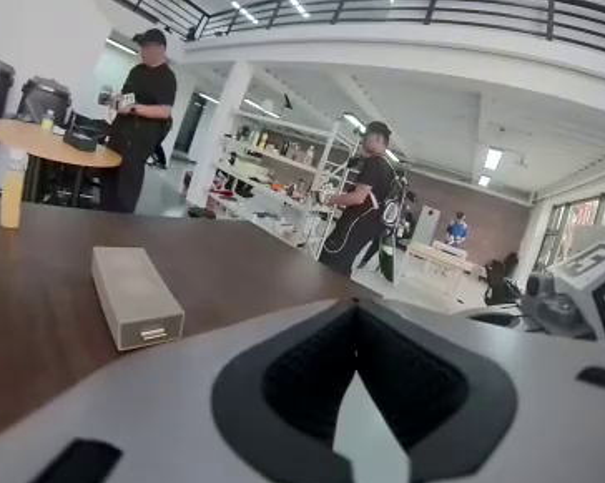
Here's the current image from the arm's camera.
Query: In terms of distance from the camera, does the spot at pixel [509, 297] exceed the spot at pixel [557, 135]? (yes/no)
Result: Yes.
Query: In terms of distance from the camera, does the spot at pixel [554, 78] exceed the spot at pixel [394, 92]? (yes/no)
Result: No.
Query: In terms of distance from the camera, does the spot at pixel [557, 185] exceed the spot at pixel [499, 219]? (yes/no)
Result: No.
Query: Tell me the distance from the viewpoint to the spot at pixel [334, 30]. Answer in feet. No need to be exact.
Result: 7
